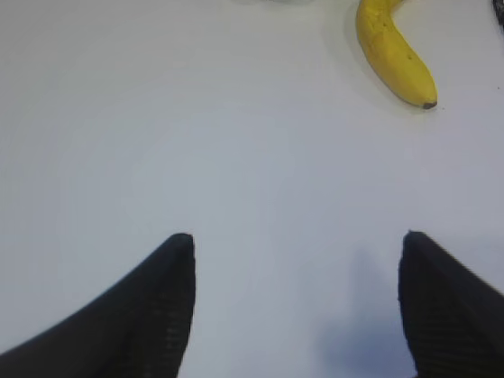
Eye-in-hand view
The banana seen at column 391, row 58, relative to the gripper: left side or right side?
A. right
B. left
A.
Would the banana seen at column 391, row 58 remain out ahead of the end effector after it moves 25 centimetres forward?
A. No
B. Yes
B.
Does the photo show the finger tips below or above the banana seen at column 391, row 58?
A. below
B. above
A.
